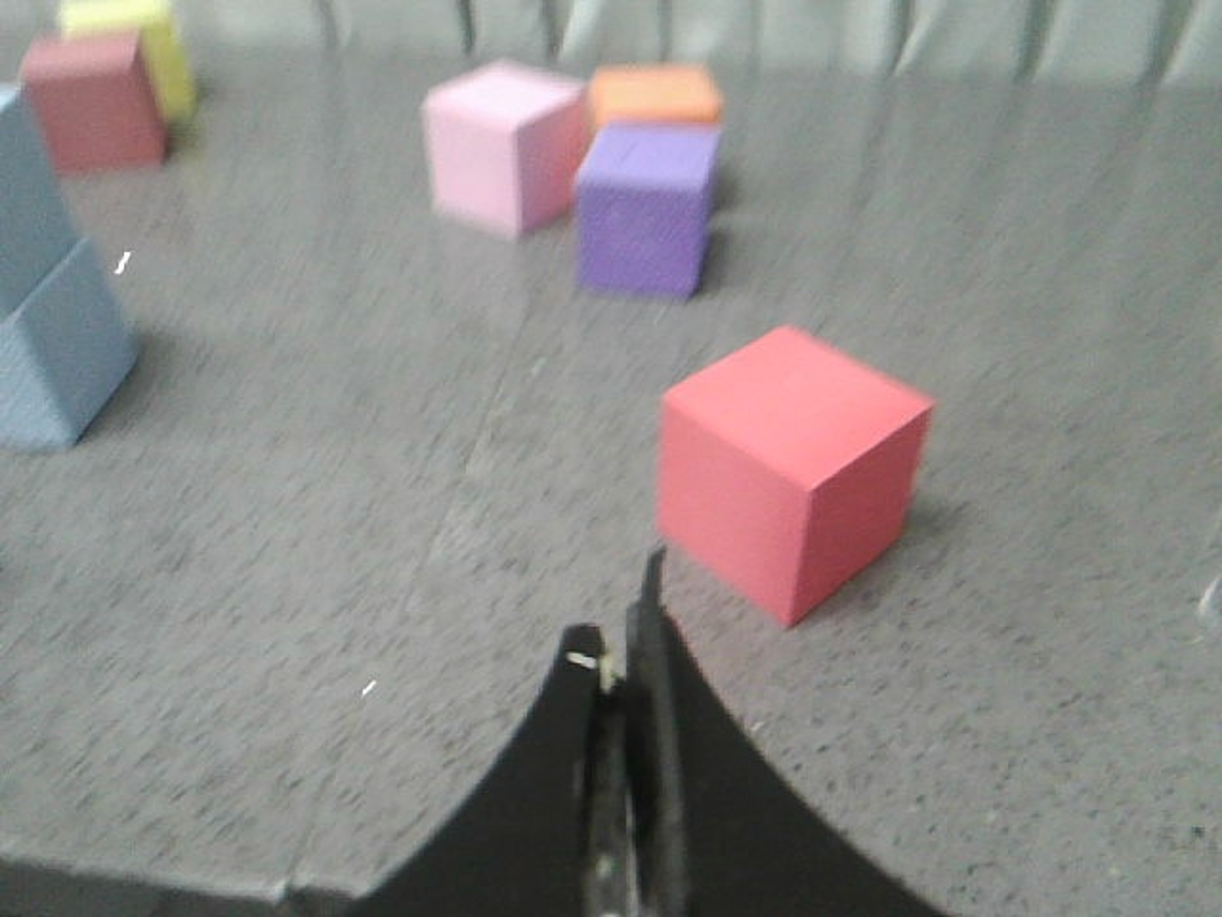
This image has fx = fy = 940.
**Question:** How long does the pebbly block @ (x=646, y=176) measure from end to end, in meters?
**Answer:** About 0.085 m

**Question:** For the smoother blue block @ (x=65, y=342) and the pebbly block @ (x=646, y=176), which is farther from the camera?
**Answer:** The pebbly block

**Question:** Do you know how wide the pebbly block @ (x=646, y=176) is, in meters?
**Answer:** About 0.060 m

